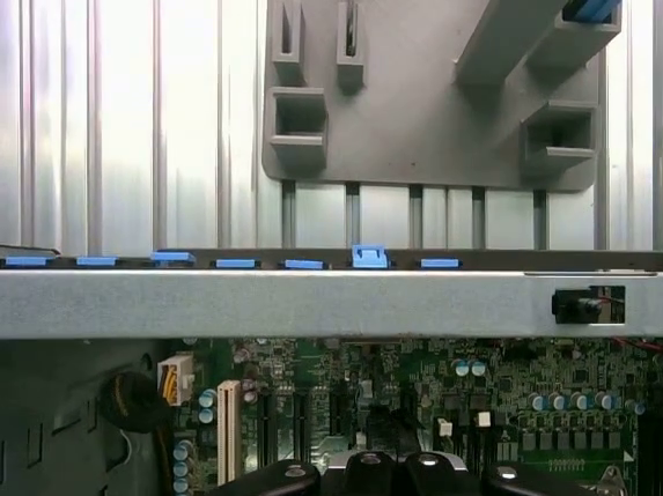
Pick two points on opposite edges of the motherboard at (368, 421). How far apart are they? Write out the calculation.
True size ≈ 27.4 cm
Edges: (175, 421), (639, 421)
Size in the image = 639 - 175 = 464 px
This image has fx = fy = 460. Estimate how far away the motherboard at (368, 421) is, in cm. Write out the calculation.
Depth = focal length · true size / size in the image = 460 · 27.4 / 464 = 27.2 cm
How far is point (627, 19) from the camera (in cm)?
29.5
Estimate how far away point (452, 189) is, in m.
0.289
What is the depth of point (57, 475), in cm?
17.2
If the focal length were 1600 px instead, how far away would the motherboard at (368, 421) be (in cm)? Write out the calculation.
Depth = focal length · true size / size in the image = 1600 · 27.4 / 464 = 94.5 cm
